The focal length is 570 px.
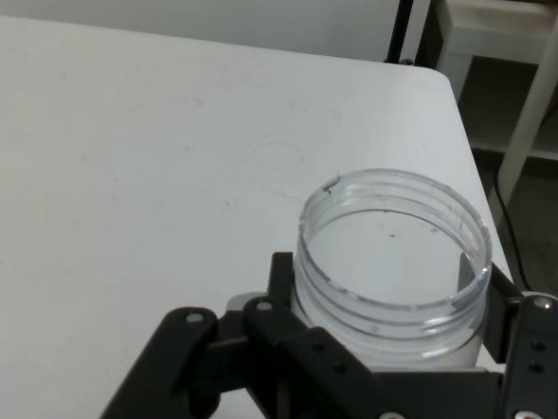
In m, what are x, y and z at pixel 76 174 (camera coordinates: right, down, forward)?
(-0.166, -0.028, 0.476)

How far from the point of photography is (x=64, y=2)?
107.3 centimetres

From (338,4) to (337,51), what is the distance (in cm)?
9.1

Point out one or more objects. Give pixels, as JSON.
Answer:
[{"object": "clear open jar", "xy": [389, 254]}]

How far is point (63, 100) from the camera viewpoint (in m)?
0.562

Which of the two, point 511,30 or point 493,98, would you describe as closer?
point 511,30

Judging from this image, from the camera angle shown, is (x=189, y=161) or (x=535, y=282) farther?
(x=535, y=282)

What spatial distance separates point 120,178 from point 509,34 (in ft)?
2.729

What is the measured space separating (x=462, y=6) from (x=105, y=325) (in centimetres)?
100.5

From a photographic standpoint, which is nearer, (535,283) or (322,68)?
(322,68)

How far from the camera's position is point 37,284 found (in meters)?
0.384

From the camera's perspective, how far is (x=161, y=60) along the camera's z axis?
64.3 centimetres

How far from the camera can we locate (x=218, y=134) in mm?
541

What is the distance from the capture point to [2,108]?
542mm

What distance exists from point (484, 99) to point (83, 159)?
109.1cm

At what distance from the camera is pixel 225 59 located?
0.659 m

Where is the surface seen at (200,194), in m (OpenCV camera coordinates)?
(-0.064, -0.012, 0.469)

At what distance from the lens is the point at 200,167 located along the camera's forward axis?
49.9 cm
